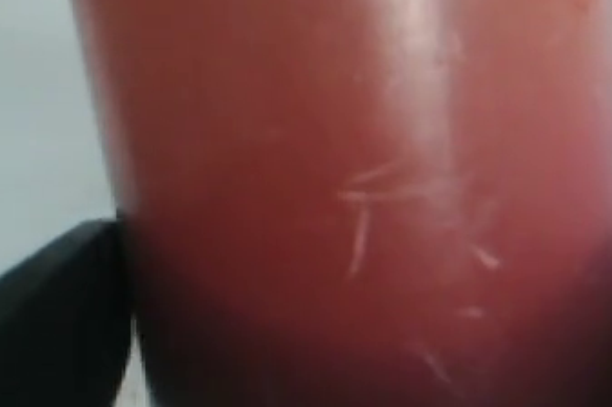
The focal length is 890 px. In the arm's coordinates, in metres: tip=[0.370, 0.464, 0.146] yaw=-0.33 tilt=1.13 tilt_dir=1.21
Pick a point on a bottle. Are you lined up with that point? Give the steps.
Bottle: at (362, 99)
Spot straight below the gripper: (387, 332)
Offset right in the picture ~ -0.007 m
Offset up in the picture ~ 0.000 m
Picture right, in the arm's axes = (cos(yaw), sin(yaw)) = (cos(-0.33), sin(-0.33)) = (0.946, -0.324)
Picture up, in the arm's axes = (-sin(yaw), cos(yaw)) = (0.324, 0.946)
Move = offset right * picture right + offset up * picture up = -0.007 * (0.946, -0.324) + 0.000 * (0.324, 0.946) = (-0.007, 0.002) m
New position = tip + move = (0.370, 0.464) + (-0.007, 0.002) = (0.363, 0.466) m
Distance to move = sqrt((-0.007)**2 + 0.002**2) = 0.007 m
Lined up (within 0.02 m)? 0.007 < 0.02, so yes
